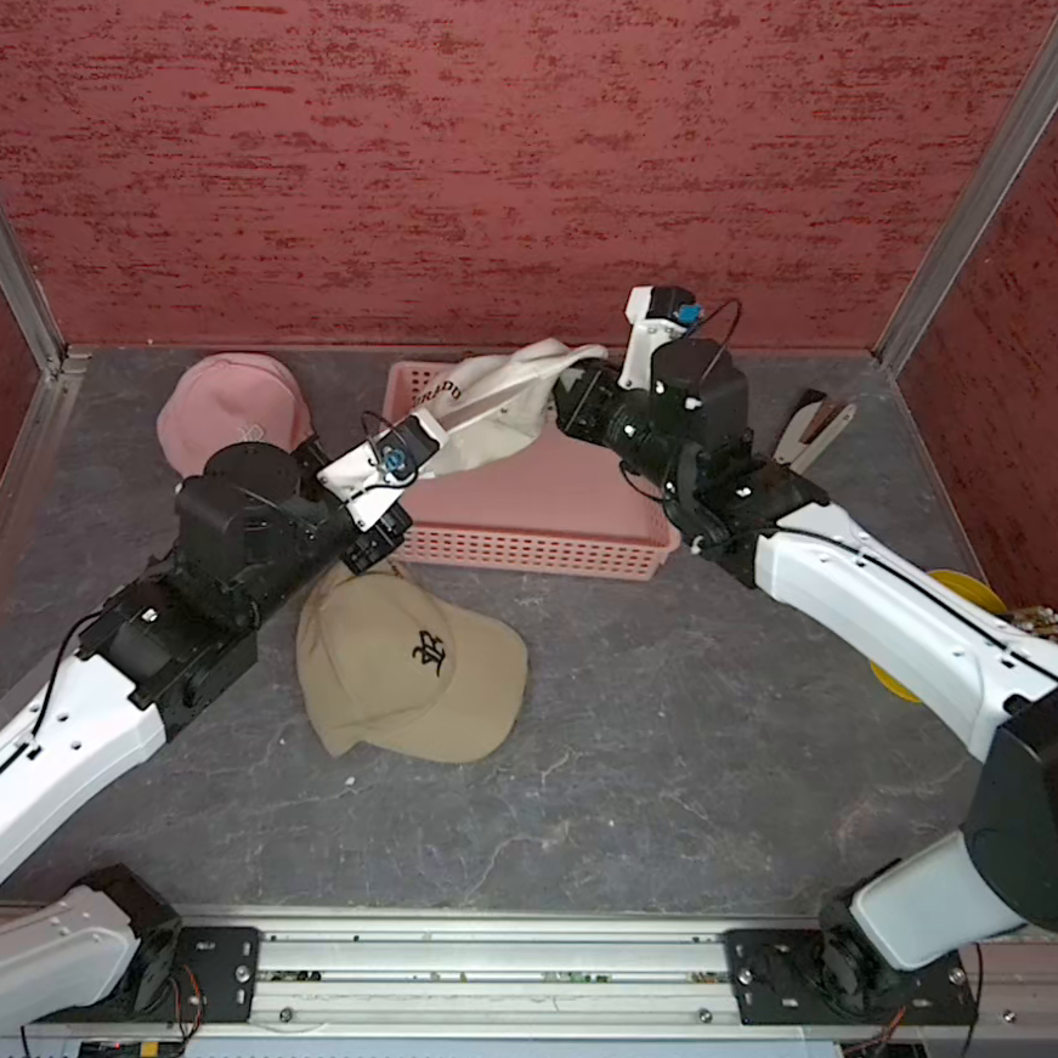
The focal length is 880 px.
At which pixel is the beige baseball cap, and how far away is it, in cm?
(392, 663), 87.2 cm
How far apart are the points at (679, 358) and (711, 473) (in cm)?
8.6
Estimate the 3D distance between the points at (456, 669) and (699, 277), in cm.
62.5
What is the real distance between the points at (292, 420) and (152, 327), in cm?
31.0
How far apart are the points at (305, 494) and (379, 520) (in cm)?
5.5
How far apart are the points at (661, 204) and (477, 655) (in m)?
0.586
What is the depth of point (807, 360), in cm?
123.4
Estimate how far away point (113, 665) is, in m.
0.503
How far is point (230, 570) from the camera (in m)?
0.523
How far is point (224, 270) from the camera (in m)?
1.167
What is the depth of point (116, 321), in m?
1.236
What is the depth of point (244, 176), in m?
1.054
